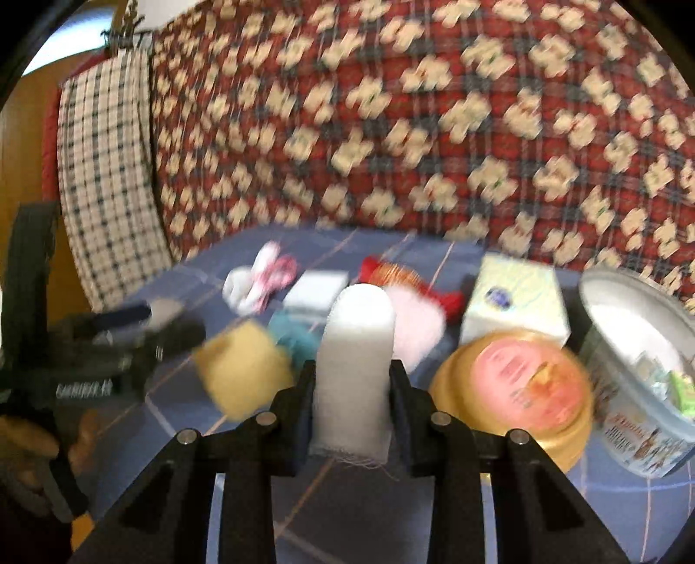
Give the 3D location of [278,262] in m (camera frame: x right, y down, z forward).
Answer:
(-0.091, -0.046, 0.328)

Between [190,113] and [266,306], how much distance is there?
0.73 meters

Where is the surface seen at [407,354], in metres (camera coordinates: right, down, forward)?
(0.043, 0.043, 0.198)

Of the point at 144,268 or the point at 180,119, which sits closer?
the point at 180,119

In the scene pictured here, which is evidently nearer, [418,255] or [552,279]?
[552,279]

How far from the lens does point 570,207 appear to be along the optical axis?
11.93 inches

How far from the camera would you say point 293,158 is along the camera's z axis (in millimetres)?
472

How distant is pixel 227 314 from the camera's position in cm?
29.9

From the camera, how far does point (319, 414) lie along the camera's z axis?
0.09 m

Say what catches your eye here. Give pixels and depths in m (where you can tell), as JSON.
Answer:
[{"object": "gold-rimmed round tin", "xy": [526, 386], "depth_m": 0.126}, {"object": "worktop", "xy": [183, 404], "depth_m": 0.186}, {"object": "open grey tub", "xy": [643, 369]}, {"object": "pale tissue box", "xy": [515, 300], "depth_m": 0.198}]

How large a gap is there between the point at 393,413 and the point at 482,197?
1.298ft

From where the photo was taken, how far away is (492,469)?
62 mm

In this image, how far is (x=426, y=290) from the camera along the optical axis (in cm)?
26.8

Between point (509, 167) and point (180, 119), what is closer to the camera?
point (509, 167)

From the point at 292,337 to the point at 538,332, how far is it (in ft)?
0.63

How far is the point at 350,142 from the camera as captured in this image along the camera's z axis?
0.41 meters

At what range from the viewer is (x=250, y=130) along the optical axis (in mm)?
469
